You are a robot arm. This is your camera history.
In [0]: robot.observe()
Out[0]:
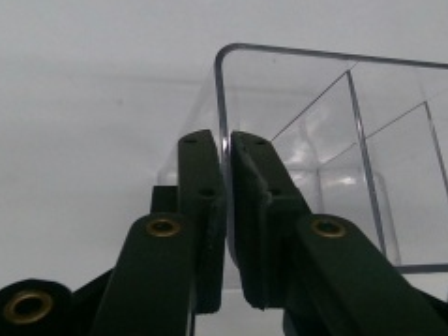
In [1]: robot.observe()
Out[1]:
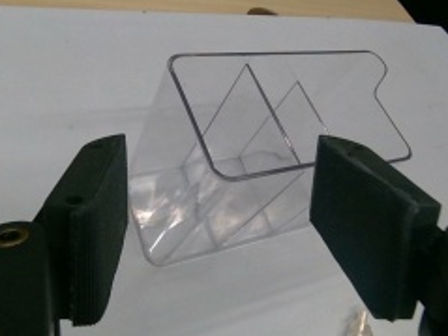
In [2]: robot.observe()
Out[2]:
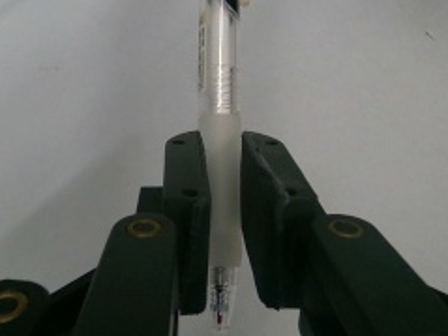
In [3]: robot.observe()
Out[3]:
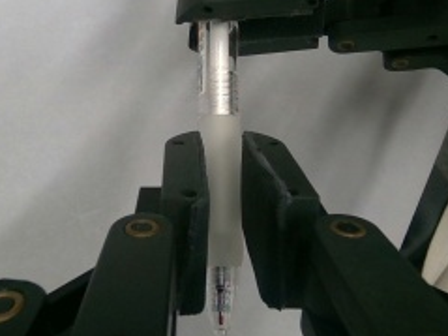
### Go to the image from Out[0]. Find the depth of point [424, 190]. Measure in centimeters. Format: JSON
{"answer_cm": 24.1}

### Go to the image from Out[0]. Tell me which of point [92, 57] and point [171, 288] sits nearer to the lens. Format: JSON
{"answer": "point [171, 288]"}

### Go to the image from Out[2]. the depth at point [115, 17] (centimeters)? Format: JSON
{"answer_cm": 16.3}

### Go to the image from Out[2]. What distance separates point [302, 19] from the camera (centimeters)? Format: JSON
{"answer_cm": 18.5}

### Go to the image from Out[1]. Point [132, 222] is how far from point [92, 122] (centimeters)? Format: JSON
{"answer_cm": 7.2}

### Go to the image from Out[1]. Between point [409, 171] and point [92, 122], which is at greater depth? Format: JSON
{"answer": "point [409, 171]"}

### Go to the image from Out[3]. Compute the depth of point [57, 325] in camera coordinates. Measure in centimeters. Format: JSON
{"answer_cm": 6.4}

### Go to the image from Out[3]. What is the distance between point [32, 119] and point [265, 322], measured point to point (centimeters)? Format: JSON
{"answer_cm": 11.4}

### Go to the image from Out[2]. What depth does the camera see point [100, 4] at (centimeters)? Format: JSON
{"answer_cm": 16.3}

